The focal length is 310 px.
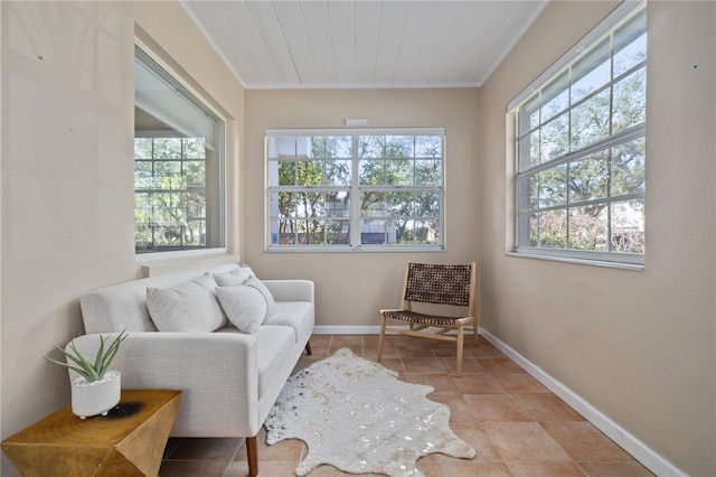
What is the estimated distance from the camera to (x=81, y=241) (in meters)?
1.47

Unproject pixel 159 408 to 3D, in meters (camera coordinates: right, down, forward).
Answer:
(-0.74, 0.63, 1.16)

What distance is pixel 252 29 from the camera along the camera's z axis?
2486 millimetres

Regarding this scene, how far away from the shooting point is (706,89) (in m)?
1.22

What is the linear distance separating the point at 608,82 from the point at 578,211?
2.50 ft

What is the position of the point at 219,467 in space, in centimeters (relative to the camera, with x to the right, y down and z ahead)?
(-65, 108, 146)

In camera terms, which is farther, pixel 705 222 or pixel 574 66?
pixel 574 66

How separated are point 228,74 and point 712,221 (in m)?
3.55

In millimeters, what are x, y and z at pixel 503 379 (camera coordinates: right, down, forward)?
(1111, 1068, 2365)

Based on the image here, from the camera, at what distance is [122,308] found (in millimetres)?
1467

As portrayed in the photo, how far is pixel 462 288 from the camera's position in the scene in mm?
3012

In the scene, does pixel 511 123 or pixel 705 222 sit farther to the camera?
pixel 511 123

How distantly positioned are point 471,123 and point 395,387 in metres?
2.79

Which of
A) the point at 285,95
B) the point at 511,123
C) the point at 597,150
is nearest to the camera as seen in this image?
the point at 597,150

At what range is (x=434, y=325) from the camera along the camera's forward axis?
8.67 ft

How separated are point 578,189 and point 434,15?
1633mm

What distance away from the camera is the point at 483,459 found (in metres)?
1.51

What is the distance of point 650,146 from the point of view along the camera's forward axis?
1451 mm

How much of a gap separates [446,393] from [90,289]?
218cm

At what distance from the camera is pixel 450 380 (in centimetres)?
235

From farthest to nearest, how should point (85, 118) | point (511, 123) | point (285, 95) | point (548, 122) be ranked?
point (285, 95), point (511, 123), point (548, 122), point (85, 118)

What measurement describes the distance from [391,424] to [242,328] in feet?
3.51

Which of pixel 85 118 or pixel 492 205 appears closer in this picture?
pixel 85 118
